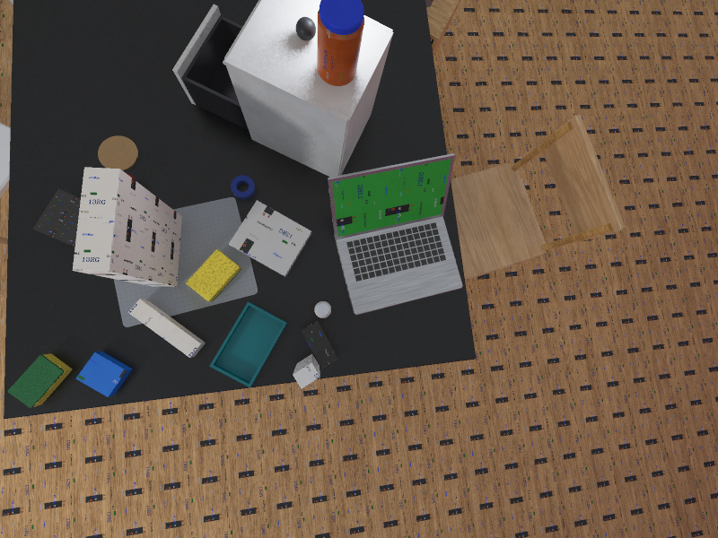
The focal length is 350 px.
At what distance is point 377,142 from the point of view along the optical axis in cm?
103.4

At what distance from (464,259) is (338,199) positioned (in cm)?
81.2

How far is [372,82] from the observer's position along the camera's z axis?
0.785 m

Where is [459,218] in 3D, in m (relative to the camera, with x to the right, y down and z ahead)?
(0.435, -0.218, 1.520)

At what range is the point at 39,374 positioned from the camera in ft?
2.669

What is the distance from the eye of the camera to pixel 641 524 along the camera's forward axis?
1901 mm

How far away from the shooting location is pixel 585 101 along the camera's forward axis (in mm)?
2231

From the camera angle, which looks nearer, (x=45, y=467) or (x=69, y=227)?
(x=69, y=227)

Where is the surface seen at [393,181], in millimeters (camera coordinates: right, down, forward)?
(86, -217, 874)

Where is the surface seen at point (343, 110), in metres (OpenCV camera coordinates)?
(-0.031, -0.316, 0.704)

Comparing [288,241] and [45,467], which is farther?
[45,467]

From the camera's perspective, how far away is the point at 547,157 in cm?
138.2

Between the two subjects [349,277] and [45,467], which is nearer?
[349,277]

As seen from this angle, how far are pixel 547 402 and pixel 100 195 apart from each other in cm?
215.6

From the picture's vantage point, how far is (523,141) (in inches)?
84.13

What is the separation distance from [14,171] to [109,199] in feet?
1.730

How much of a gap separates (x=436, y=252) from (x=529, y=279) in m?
1.273

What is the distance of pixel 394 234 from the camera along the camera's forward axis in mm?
988

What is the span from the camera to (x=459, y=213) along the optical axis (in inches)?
59.95

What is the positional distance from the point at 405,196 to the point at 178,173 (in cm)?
61.2

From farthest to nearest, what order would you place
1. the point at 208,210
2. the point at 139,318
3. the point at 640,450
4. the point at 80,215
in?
the point at 640,450
the point at 208,210
the point at 139,318
the point at 80,215

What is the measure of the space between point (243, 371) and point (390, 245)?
51.1cm

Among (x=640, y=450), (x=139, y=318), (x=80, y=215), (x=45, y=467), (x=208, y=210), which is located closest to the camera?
(x=80, y=215)
